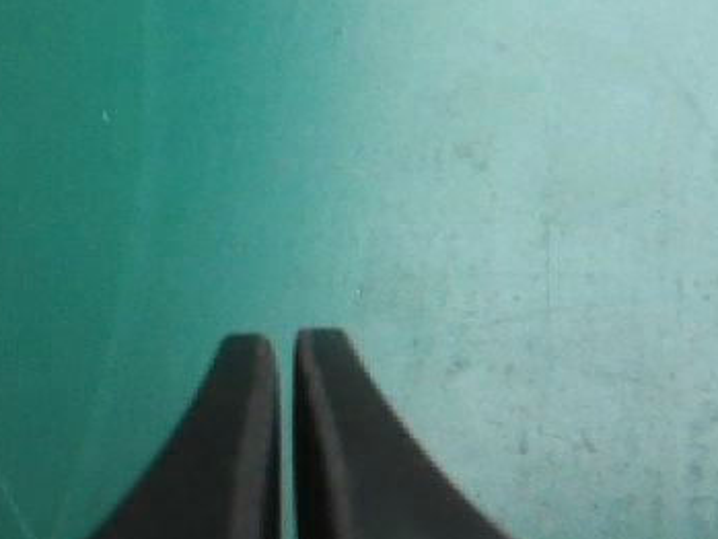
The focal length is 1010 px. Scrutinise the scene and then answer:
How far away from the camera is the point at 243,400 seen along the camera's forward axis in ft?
0.327

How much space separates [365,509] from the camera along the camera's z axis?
8.3 centimetres

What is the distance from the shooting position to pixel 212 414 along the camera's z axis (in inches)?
3.82

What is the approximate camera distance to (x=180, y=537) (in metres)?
0.078

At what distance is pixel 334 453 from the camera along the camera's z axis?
3.58 inches

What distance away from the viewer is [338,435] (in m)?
0.094
